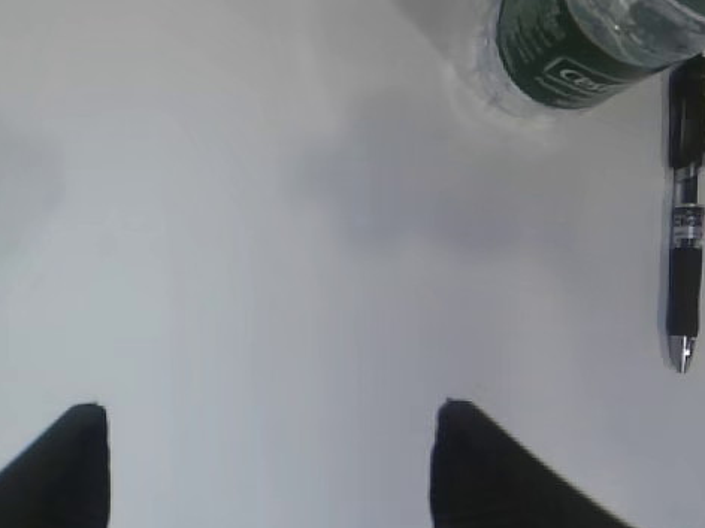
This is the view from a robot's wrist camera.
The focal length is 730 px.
**How far do I need to slide sideways to line up with the bottle at (608, 11)?**
right: 4.2 inches

**Up-down offset from the TCP line to the bottle at (608, 11), per the wrist camera?**
up: 2.5 inches

**If the gripper moves 10 inches in the direction it points, is it still short of the bottle at (608, 11), or not?**
no

